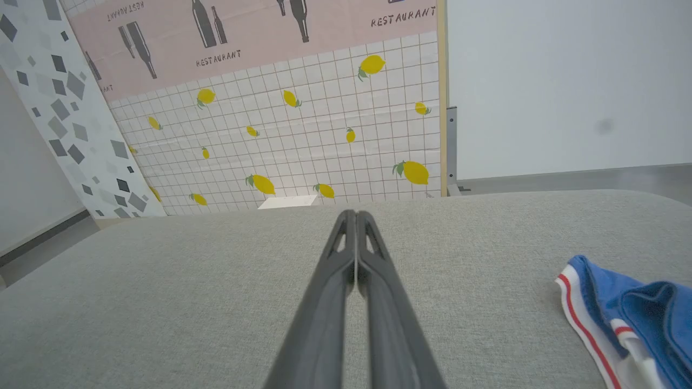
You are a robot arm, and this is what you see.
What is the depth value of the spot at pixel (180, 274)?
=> 34.2cm.
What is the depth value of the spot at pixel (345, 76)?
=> 81.6cm.
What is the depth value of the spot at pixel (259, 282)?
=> 30.4cm.
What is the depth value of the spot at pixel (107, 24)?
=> 88.0cm.
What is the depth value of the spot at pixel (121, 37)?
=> 89.2cm.
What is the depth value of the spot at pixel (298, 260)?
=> 32.9cm.
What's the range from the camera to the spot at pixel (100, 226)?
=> 145.0cm.
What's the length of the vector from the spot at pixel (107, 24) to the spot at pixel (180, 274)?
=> 107.0cm.
